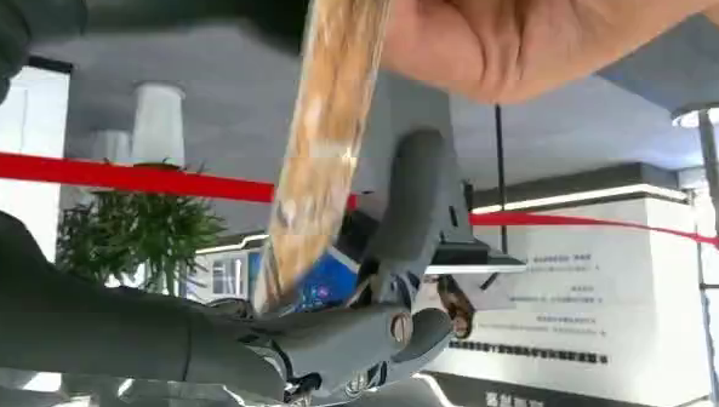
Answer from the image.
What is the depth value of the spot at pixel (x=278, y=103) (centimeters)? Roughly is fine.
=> about 311 cm
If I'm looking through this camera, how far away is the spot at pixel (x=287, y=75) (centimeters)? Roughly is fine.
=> about 269 cm
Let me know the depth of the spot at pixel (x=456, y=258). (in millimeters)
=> about 1142 mm
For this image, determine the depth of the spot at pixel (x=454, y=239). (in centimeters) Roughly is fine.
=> about 116 cm
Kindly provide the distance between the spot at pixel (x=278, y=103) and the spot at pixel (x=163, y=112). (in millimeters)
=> about 689 mm
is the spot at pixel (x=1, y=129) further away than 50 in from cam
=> yes
